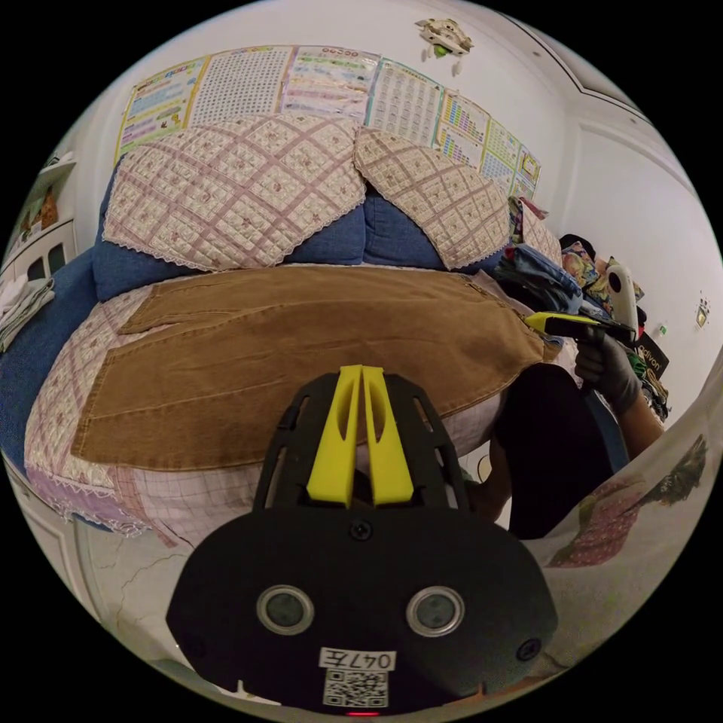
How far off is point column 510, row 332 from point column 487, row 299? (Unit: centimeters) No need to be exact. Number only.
36
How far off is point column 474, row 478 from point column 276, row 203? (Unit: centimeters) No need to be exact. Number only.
196
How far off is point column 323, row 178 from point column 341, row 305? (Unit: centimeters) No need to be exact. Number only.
80
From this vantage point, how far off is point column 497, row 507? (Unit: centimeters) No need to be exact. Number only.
77
